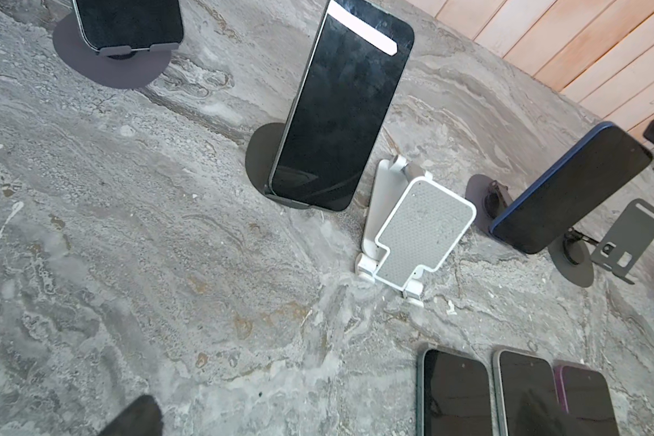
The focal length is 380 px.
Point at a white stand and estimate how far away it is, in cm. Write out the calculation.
Pixel: (419, 222)
Edge pixels: (366, 279), (434, 181)
Size in pixels = sqrt((434 - 366)^2 + (279 - 181)^2) = 119 px
Actual size: about 9.9 cm
Distance from the camera = focal length * actual size / size in pixels = 380 * 9.9 / 119 = 31.6 cm
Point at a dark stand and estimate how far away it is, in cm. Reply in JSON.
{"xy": [131, 68], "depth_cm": 32.5}
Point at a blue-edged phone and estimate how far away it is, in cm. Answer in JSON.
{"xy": [608, 158], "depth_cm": 35.1}
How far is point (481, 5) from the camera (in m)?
0.59
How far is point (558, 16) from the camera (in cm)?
59.2
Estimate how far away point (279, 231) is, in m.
0.32
